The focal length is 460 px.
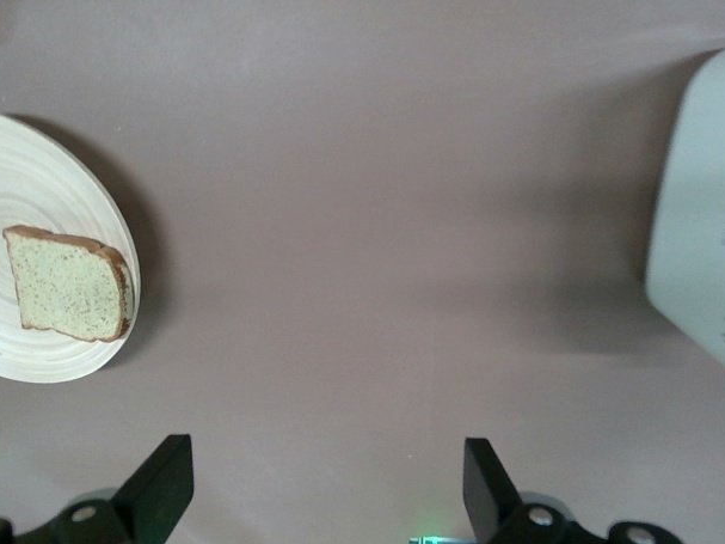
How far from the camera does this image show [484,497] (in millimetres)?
121

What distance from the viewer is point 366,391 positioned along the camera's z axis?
54.5cm

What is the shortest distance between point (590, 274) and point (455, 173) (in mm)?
176

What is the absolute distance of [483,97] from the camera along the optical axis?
1.387 feet

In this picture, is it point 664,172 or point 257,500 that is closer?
point 664,172

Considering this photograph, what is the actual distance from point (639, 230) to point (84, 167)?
546 mm

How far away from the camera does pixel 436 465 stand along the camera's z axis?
578 mm

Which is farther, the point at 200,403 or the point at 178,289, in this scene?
the point at 200,403

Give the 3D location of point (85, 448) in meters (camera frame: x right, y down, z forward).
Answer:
(-0.373, 0.238, 0.613)

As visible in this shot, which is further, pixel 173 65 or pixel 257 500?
pixel 257 500

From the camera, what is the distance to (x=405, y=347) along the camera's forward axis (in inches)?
20.49

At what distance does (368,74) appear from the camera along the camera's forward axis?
42.3 cm

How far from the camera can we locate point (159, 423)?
58.7 centimetres

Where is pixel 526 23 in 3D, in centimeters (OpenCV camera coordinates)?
(14.1, -21.5, 39.9)

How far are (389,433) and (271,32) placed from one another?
455 mm

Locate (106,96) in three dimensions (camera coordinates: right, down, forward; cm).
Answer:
(-24.8, -17.1, 44.8)

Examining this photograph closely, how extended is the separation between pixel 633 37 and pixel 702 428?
0.437m

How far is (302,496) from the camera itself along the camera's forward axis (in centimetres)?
61.4

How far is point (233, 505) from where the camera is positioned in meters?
0.629

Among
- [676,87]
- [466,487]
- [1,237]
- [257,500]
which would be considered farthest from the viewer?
[257,500]

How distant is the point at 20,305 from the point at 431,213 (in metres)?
0.458

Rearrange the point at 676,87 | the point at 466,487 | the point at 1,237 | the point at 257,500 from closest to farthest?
the point at 466,487, the point at 676,87, the point at 1,237, the point at 257,500

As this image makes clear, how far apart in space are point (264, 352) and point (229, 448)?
0.158 meters
